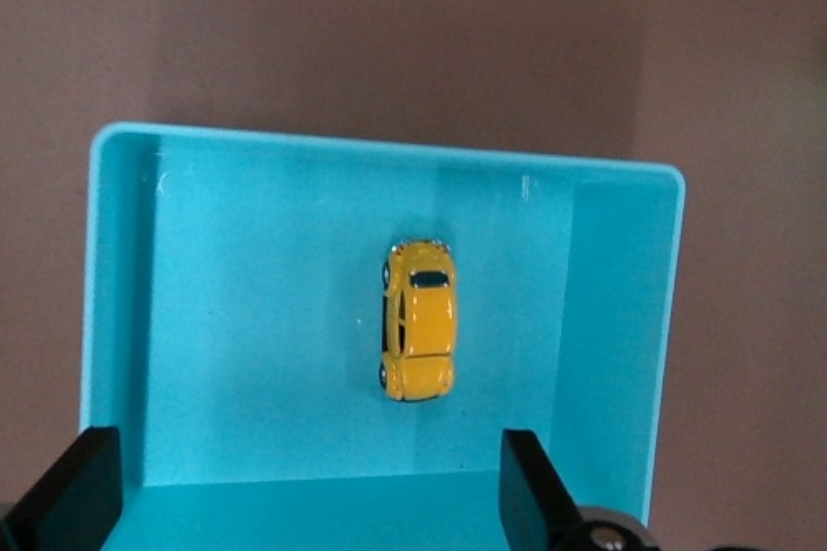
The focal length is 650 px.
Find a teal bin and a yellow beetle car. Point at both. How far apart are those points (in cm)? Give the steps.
Teal bin: at (276, 472), depth ≈ 42.5 cm
Yellow beetle car: at (417, 372), depth ≈ 39.8 cm
Gap across the image ≈ 11.7 cm
Depth gap = 42.5 - 39.8 = 2.7 cm
Distance = sqrt(gap across the image^2 + depth gap^2) = sqrt(11.7^2 + 2.7^2) = 12.0 cm
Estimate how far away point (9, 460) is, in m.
0.390
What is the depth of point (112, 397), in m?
0.366
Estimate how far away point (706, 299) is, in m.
0.490
